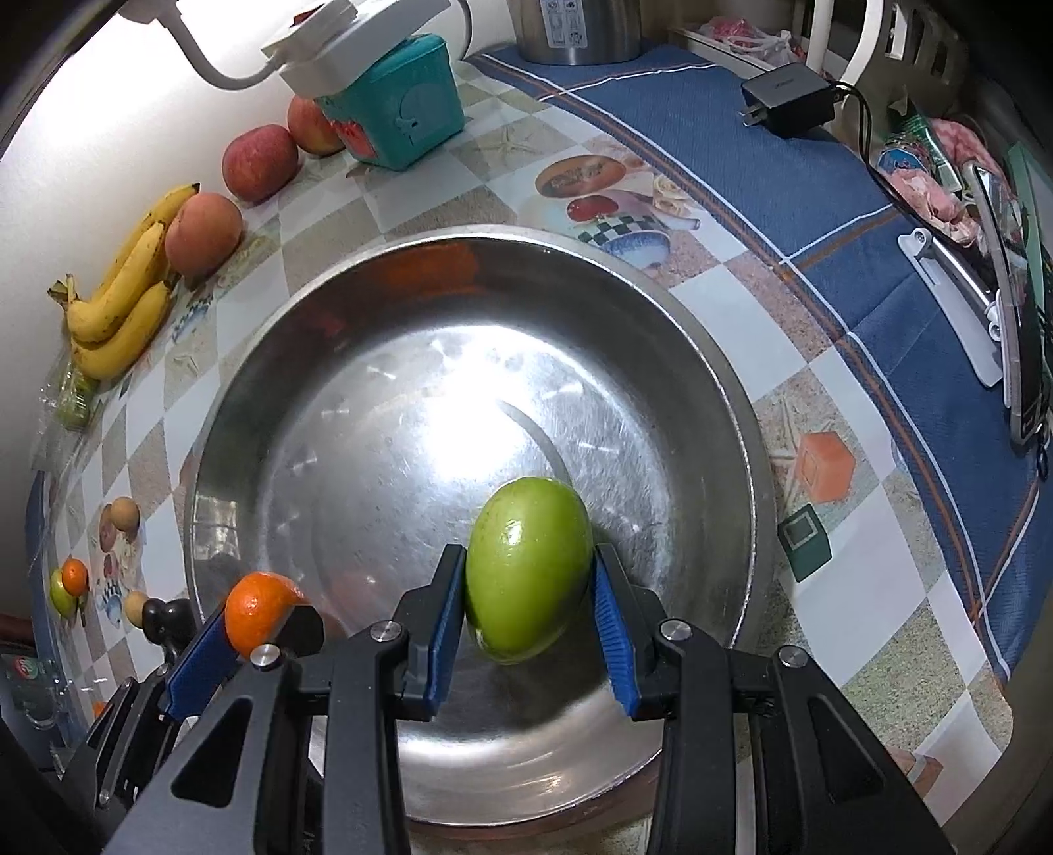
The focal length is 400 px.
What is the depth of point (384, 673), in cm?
6.8
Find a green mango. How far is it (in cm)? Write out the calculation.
Pixel: (528, 567)
Edge pixels: (466, 564), (588, 577)
Size in the image = √((588 - 466)² + (577 - 564)²) = 123 px
True size ≈ 3.4 cm
Depth = focal length · true size / size in the image = 400 · 3.4 / 123 = 11.1 cm
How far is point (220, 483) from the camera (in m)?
0.151
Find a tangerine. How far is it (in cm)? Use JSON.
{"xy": [257, 609], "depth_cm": 10.9}
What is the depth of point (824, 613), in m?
0.115
